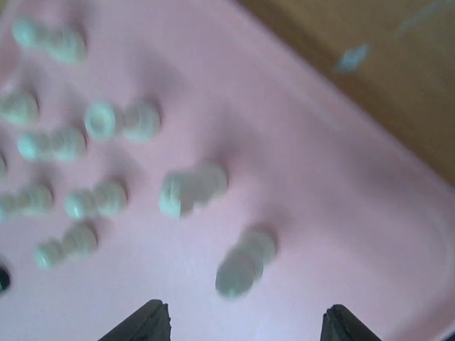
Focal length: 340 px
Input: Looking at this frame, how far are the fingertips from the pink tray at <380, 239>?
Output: 6.6 cm
